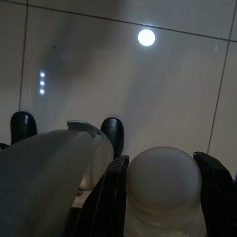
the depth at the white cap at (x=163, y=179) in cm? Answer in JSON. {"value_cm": 8.9}
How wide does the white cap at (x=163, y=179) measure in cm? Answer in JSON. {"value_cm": 3.1}
